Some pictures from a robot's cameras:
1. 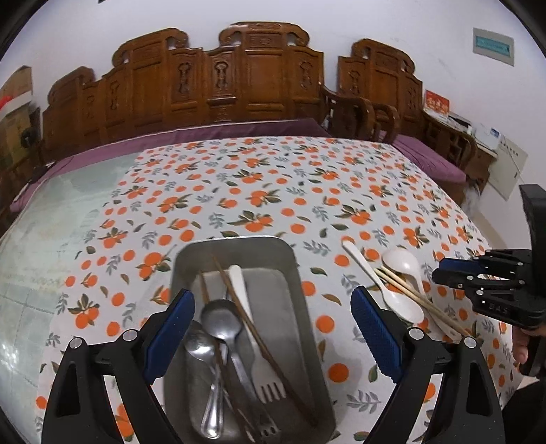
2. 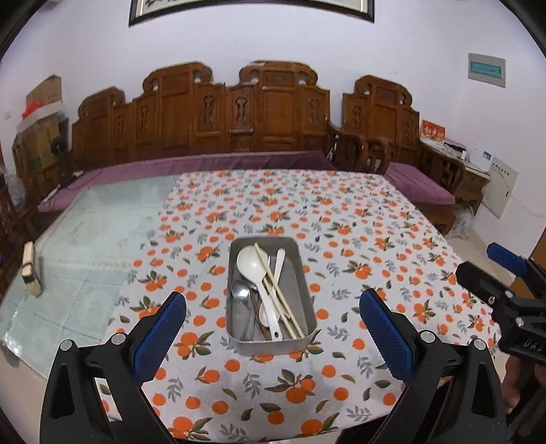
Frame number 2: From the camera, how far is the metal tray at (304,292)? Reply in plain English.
In camera coordinates, the metal tray at (304,292) has a depth of 34.7 centimetres.

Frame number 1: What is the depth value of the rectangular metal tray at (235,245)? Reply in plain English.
The camera is separated from the rectangular metal tray at (235,245) by 23.3 centimetres.

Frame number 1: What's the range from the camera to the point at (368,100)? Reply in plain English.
Seen from the camera, the point at (368,100) lies at a depth of 67.5 centimetres.

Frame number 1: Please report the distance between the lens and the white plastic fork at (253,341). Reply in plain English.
In camera coordinates, the white plastic fork at (253,341) has a depth of 18.6 centimetres.

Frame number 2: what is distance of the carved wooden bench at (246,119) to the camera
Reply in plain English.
Looking through the camera, the carved wooden bench at (246,119) is about 130.5 centimetres away.

